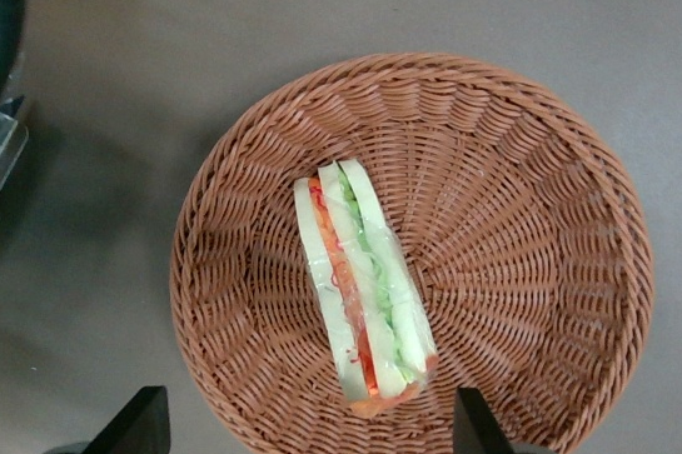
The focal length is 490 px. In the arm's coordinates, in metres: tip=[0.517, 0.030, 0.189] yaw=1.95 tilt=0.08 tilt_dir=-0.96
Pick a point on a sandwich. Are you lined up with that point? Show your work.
Sandwich: pixel (366, 300)
Where the gripper would land: (339, 307)
Offset right in the image ≈ 0.014 m
Offset up in the image ≈ 0.004 m
Image right, in the arm's axes = (cos(yaw), sin(yaw)) = (cos(1.95), sin(1.95)) = (-0.370, 0.929)
Image up, in the arm's axes = (-sin(yaw), cos(yaw)) = (-0.929, -0.370)
Move = offset right * image right + offset up * image up = 0.014 * (-0.370, 0.929) + 0.004 * (-0.929, -0.370) = (-0.009, 0.012) m
Target = tip + move = (0.517, 0.030) + (-0.009, 0.012) = (0.508, 0.042) m
Distance to move = sqrt((-0.009)^2 + 0.012^2) = 0.015 m
Lined up (within 0.02 m)? 0.015 < 0.02, so yes
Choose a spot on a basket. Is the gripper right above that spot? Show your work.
Basket: pixel (536, 245)
Where the gripper would land: (339, 307)
Offset right in the image ≈ 0.124 m
Offset up in the image ≈ 0.016 m
Image right, in the arm's axes = (cos(yaw), sin(yaw)) = (cos(1.95), sin(1.95)) = (-0.370, 0.929)
Image up, in the arm's axes = (-sin(yaw), cos(yaw)) = (-0.929, -0.370)
Move = offset right * image right + offset up * image up = 0.124 * (-0.370, 0.929) + 0.016 * (-0.929, -0.370) = (-0.061, 0.109) m
Target = tip + move = (0.517, 0.030) + (-0.061, 0.109) = (0.456, 0.139) m
Distance to move = sqrt((-0.061)^2 + 0.109^2) = 0.125 m
Lined up (within 0.02 m)? 0.125 >= 0.02, so no
